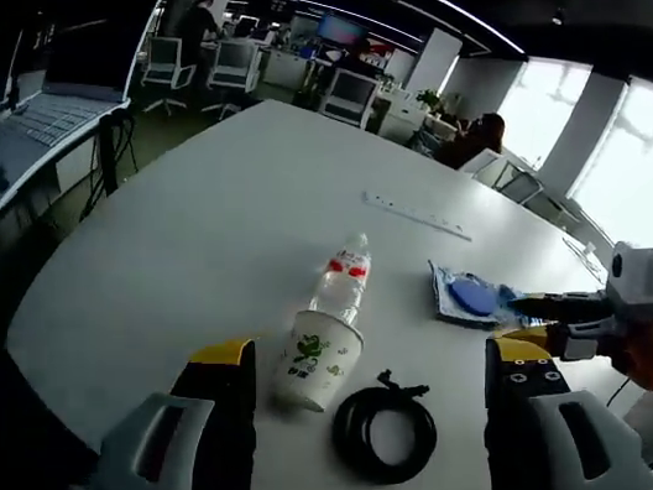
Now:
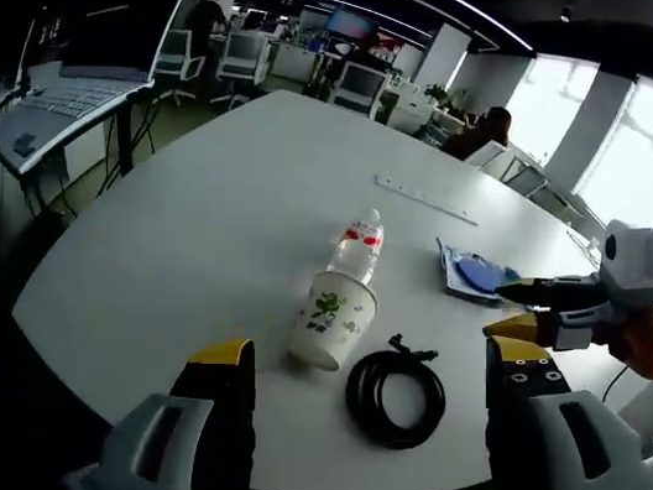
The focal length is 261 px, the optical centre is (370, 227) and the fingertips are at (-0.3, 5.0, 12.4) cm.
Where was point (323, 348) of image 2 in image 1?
[305, 394]
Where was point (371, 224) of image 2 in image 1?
[358, 252]
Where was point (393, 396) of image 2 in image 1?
[382, 434]
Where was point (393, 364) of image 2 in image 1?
[382, 401]
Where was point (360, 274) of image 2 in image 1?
[345, 310]
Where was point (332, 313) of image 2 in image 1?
[314, 358]
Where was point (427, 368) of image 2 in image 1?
[418, 403]
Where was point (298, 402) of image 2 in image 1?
[283, 443]
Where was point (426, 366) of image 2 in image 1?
[416, 402]
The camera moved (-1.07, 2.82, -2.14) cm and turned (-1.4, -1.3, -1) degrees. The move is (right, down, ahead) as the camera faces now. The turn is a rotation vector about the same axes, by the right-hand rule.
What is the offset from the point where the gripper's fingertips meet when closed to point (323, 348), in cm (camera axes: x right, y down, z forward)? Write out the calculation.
Match in image 1: (305, 394)
Lens distortion: too large to triangulate
Depth ≈ 19.6 cm
Right of the camera ≈ -3.9 cm
Down from the camera ≈ 9.9 cm
From the fingertips = (right, down, depth) - fingertips = (-3.9, 9.9, 19.6) - (-0.3, 5.0, 12.4) = (-3.6, 4.9, 7.2) cm
Between the fingers? no
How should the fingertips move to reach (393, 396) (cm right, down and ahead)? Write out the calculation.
Match in image 1: (382, 434)
Lens distortion: too large to triangulate
Depth ≈ 22.9 cm
Right of the camera ≈ 2.4 cm
Down from the camera ≈ 17.5 cm
From the fingertips = (right, down, depth) - fingertips = (2.4, 17.5, 22.9) - (-0.3, 5.0, 12.4) = (2.7, 12.5, 10.5) cm
Between the fingers? no
